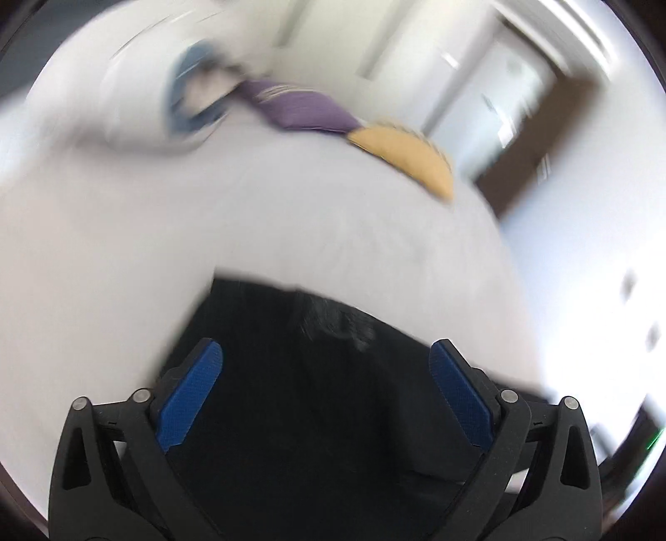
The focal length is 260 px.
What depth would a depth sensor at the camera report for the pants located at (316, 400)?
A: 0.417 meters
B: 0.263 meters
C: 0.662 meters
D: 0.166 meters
B
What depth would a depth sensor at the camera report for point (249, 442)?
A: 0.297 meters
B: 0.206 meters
B
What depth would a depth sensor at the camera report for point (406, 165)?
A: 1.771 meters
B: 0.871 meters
B
